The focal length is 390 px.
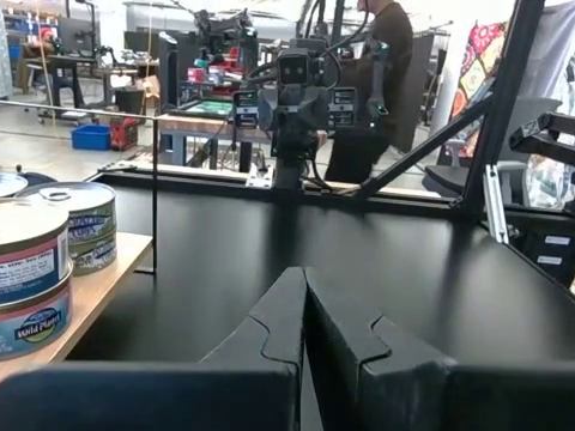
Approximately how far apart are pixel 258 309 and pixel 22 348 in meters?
0.247

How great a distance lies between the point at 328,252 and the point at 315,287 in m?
0.465

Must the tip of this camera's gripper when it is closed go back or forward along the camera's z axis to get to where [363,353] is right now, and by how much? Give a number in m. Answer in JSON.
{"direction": "back", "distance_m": 0.048}

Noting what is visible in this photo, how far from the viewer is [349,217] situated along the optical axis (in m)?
0.694

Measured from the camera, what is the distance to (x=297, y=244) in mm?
561

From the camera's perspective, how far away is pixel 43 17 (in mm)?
4086

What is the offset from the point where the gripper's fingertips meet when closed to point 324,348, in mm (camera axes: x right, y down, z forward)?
(2, 8, -28)

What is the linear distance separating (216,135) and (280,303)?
169.9cm

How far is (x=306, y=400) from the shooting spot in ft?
0.968

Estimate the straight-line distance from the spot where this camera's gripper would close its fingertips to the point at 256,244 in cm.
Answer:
44.1

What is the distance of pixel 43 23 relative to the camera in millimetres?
4097

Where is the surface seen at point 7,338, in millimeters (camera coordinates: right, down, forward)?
(-178, 78, 237)

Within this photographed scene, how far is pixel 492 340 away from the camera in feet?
1.293

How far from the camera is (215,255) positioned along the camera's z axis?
0.502m

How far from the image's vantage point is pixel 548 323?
435 millimetres

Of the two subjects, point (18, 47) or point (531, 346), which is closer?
point (531, 346)

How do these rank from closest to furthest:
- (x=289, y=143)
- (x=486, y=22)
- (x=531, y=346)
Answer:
1. (x=531, y=346)
2. (x=289, y=143)
3. (x=486, y=22)

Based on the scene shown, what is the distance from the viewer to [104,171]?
0.762 meters

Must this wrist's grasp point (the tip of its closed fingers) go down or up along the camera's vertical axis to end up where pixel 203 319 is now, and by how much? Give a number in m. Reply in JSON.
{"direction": "down", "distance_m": 0.081}

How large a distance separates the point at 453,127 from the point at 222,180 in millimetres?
446

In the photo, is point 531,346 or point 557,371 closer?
point 557,371

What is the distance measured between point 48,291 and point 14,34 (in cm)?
521.6

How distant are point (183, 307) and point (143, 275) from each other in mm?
82

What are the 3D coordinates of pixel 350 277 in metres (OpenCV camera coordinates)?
(0.078, 0.077, 0.487)

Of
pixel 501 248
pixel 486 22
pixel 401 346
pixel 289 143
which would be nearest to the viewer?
pixel 401 346

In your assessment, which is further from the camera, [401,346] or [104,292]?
[104,292]

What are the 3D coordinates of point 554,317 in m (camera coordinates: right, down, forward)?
(0.301, 0.116, 0.447)
